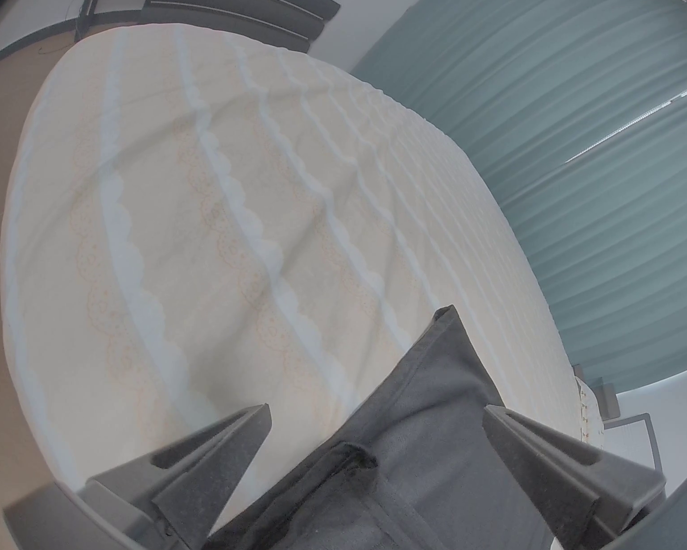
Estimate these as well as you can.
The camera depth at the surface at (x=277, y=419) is 110 mm.
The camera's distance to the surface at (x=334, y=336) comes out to 154 mm.
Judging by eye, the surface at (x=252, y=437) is 79 mm from the camera.
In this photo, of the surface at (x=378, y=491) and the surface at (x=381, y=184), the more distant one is the surface at (x=381, y=184).
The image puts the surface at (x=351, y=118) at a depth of 342 mm.
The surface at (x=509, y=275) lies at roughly 531 mm from the camera.
